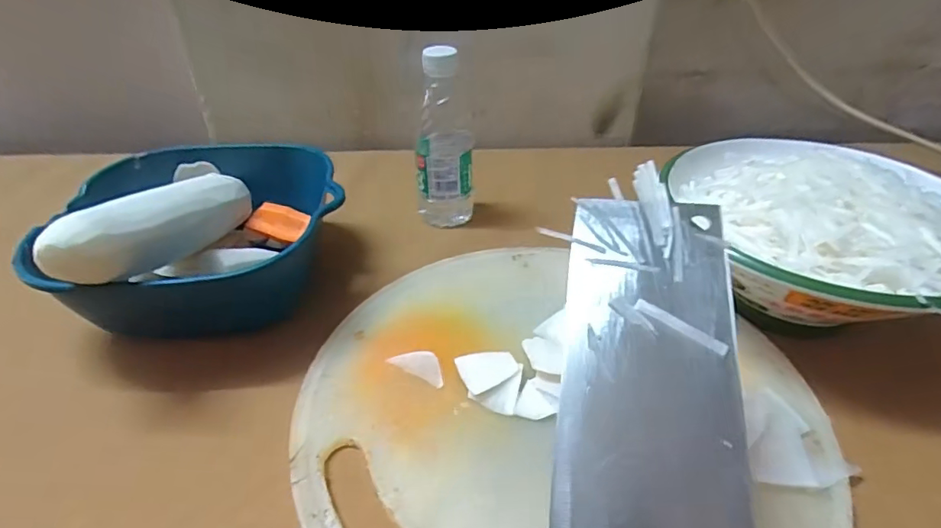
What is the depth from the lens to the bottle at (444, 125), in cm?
52.6
